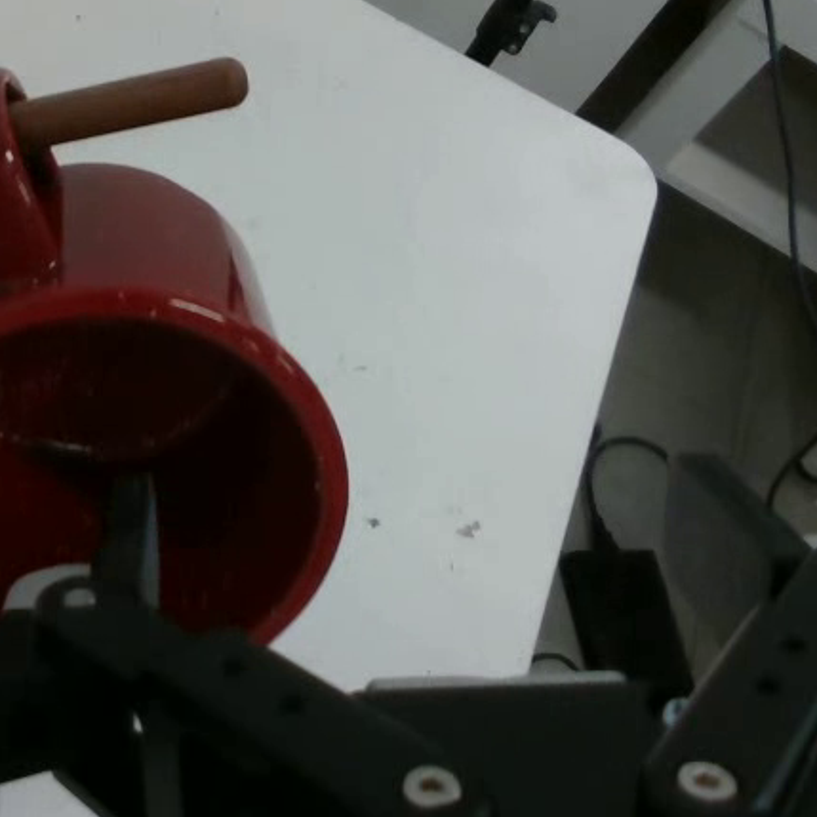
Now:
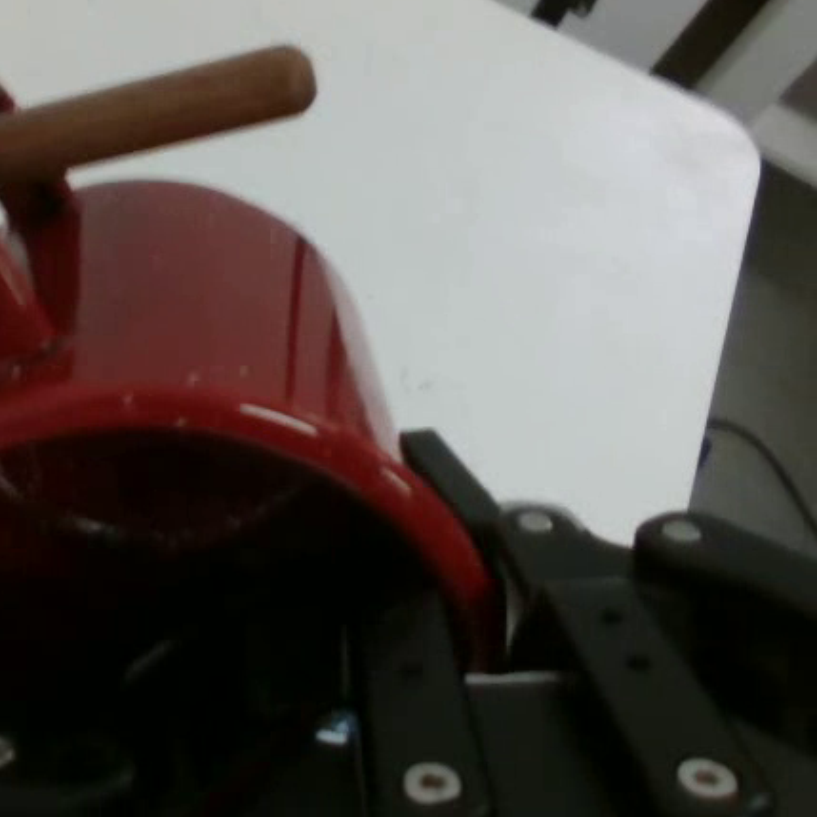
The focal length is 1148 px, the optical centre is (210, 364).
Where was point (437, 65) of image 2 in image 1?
[375, 94]
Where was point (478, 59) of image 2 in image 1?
[412, 91]
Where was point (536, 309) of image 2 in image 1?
[454, 307]
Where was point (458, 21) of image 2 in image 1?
[395, 57]
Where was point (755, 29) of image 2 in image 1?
[671, 75]
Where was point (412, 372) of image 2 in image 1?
[345, 356]
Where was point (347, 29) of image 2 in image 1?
[298, 60]
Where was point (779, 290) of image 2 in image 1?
[695, 317]
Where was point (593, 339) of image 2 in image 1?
[502, 334]
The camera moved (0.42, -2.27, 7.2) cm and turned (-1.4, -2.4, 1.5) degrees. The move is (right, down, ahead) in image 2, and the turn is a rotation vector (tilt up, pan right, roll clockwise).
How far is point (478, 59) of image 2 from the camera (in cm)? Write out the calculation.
In image 1: (412, 91)
Lens distortion: small
Without the rotation = (412, 91) rotated by (1.4, 2.4, -1.5) degrees = (456, 53)
Disparity in x = 456 - 478 = -22 px
Pixels from centre = 456 - 210 = 246 px
Depth = (focal length × move right - pixels from centre × move ahead) / disparity = (1148 × 0.42 - 246 × 7.2) / (-22) = (482.16 - 1771.2) / (-22) = -1289.04 / (-22) = 58.6 cm
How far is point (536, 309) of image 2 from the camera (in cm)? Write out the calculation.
In image 1: (454, 307)
Lens distortion: small
Without the rotation = (454, 307) rotated by (1.4, 2.4, -1.5) degrees = (503, 271)
Disparity in y = 271 - 309 = -38 px
Pixels from centre = 271 - 364 = -93 px
Depth = (focal length × move down - pixels from centre × move ahead) / disparity = (1148 × (-2.27) - (-93) × 7.2) / (-38) = (-2605.96 - (-669.6)) / (-38) = -1936.36 / (-38) = 51.0 cm
